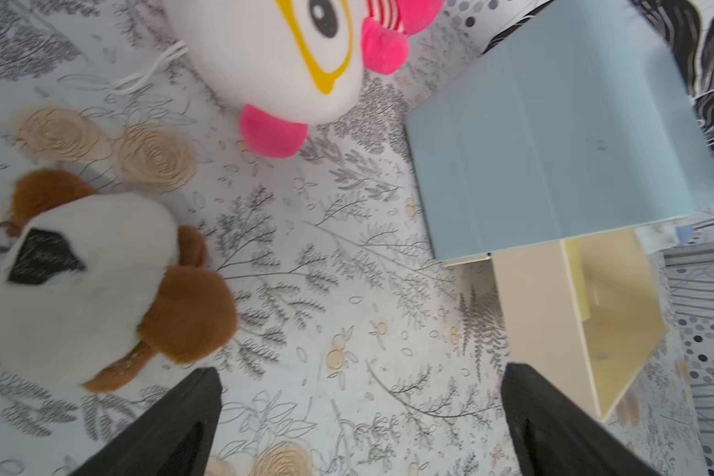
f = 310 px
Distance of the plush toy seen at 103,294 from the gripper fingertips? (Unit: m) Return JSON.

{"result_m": 0.10}

